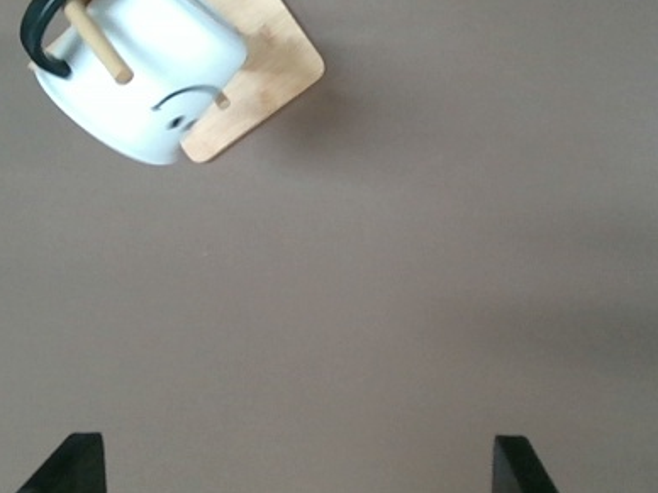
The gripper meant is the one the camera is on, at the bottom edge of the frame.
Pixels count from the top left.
Query: How far must the fingertips go to be at the cup at (150, 61)?
(a) 0.252 m
(b) 0.121 m
(c) 0.058 m
Result: a
